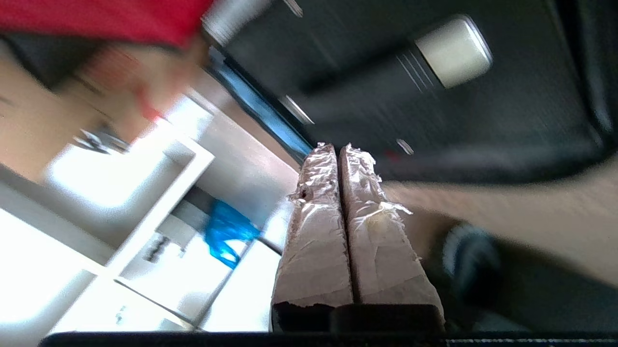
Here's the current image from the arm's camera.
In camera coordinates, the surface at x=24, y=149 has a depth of 41.7 cm.
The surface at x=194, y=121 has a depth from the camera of 93.4 cm.
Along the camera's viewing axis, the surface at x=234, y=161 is 110.8 cm out.
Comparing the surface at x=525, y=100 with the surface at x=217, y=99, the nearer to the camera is the surface at x=525, y=100.
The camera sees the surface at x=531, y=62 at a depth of 14.7 cm.
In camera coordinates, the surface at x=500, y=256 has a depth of 61.3 cm.
